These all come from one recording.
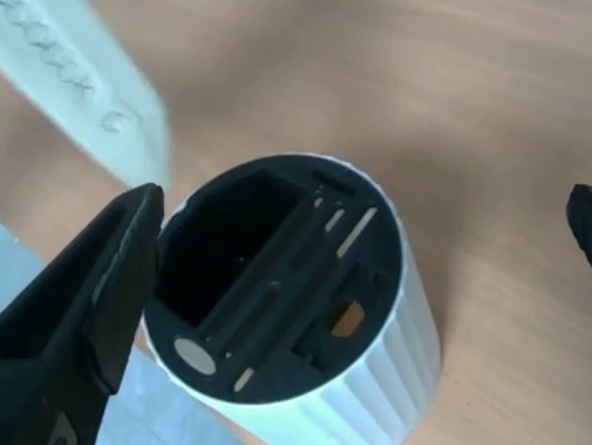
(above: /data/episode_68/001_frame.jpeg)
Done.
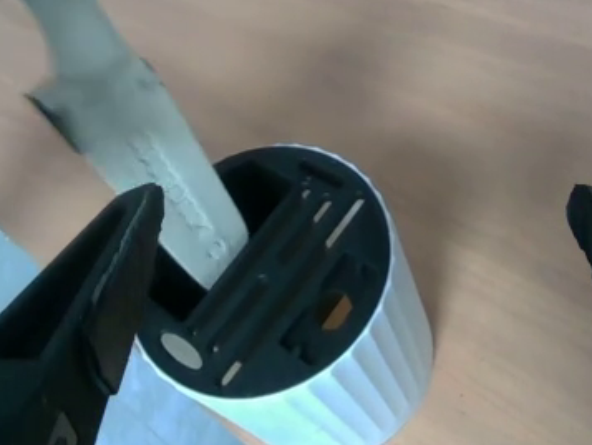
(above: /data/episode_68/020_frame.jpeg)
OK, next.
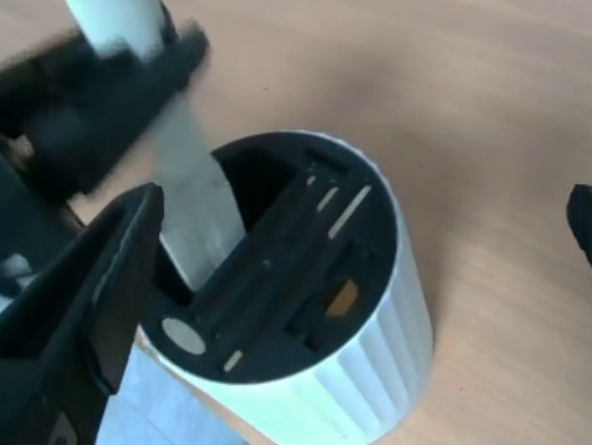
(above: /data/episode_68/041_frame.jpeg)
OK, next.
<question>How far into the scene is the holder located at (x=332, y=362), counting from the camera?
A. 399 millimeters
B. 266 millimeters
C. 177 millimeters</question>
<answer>B</answer>
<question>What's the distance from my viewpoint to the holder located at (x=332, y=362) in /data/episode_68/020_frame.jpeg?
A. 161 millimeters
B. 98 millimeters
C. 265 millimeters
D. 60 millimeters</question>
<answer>C</answer>
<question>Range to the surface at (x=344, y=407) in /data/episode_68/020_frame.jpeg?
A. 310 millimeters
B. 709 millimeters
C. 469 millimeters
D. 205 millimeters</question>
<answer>A</answer>
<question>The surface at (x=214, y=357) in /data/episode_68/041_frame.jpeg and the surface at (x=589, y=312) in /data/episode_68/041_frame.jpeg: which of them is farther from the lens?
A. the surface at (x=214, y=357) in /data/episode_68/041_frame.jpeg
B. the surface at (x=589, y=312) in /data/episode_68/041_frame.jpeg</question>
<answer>B</answer>
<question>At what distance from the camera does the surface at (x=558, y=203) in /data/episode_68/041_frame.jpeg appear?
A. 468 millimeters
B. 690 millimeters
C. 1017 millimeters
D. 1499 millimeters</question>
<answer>A</answer>
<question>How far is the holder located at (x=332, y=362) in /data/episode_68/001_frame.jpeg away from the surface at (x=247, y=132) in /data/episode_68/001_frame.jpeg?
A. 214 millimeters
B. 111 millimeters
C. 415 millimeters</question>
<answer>C</answer>
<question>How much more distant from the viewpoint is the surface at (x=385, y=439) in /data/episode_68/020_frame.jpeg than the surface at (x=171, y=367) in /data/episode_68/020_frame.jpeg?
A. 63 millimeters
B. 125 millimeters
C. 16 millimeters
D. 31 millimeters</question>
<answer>B</answer>
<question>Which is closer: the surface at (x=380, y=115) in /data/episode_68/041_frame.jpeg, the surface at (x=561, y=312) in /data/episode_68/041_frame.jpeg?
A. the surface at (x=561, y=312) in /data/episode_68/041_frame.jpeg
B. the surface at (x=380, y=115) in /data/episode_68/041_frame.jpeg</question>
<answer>A</answer>
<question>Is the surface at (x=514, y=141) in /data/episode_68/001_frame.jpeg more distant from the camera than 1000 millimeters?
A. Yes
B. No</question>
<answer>B</answer>
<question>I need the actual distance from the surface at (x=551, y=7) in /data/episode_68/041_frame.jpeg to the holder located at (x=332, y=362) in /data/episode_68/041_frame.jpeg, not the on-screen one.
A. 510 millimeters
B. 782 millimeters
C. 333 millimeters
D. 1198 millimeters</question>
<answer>A</answer>
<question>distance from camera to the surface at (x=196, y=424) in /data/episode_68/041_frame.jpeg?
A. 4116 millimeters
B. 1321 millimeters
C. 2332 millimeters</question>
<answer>B</answer>
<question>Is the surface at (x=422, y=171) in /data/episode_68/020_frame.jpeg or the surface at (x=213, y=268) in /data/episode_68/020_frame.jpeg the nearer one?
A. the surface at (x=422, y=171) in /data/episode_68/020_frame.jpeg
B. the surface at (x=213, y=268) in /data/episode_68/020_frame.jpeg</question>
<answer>B</answer>
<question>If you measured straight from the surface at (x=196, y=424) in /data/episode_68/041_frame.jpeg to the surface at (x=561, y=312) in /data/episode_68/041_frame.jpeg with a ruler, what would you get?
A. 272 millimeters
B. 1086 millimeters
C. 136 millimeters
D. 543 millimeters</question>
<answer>B</answer>
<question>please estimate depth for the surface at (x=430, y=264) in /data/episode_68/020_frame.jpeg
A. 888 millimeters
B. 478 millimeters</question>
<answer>B</answer>
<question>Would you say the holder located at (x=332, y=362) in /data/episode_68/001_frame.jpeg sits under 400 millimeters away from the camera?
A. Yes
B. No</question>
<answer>A</answer>
